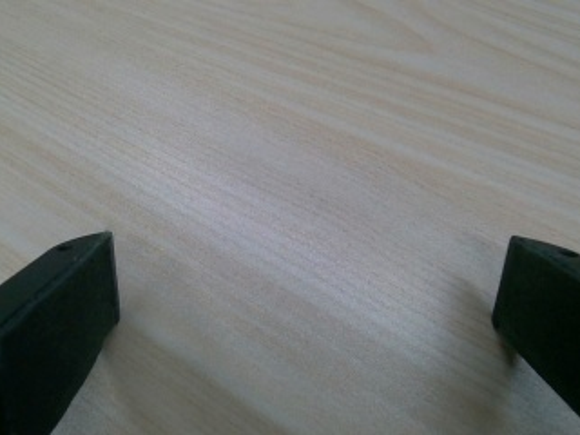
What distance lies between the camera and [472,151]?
12.3 centimetres

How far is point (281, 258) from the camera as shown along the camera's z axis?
0.10 metres

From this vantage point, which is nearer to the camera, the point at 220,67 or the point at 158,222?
the point at 158,222

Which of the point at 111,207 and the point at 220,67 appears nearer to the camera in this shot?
the point at 111,207

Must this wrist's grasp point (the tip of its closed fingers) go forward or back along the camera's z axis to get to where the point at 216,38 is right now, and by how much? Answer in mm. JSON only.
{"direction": "forward", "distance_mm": 27}

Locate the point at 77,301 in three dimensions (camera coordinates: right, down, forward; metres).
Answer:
(-0.035, 0.014, 0.063)

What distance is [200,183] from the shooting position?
0.373 ft

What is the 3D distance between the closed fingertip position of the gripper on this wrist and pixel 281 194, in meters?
0.02

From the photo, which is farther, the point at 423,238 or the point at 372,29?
the point at 372,29

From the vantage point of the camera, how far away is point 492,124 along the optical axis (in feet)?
0.42

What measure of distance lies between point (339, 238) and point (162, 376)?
0.186 feet

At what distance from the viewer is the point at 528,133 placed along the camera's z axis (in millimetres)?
127

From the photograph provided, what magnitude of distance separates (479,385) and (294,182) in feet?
0.23

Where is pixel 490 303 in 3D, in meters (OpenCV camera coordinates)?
(0.051, 0.022, 0.103)

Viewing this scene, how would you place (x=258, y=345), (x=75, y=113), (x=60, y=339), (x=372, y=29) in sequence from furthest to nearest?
(x=372, y=29), (x=75, y=113), (x=258, y=345), (x=60, y=339)

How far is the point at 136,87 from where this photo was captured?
0.420 ft

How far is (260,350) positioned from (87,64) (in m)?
0.11

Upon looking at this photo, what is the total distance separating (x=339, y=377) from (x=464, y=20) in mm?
135

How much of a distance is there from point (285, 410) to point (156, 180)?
0.233ft

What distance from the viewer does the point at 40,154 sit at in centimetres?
11.5

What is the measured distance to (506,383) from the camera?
0.10m

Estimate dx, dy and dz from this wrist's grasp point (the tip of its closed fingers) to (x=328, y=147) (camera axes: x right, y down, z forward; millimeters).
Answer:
(10, -30, 9)

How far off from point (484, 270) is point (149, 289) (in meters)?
0.09

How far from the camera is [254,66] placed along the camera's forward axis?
13.5cm

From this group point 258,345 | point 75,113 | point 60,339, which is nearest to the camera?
point 60,339

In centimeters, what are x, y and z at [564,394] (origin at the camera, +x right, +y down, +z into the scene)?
(4.8, 3.1, 7.2)

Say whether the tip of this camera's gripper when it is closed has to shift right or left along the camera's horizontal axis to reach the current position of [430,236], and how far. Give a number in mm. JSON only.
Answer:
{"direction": "right", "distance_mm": 37}
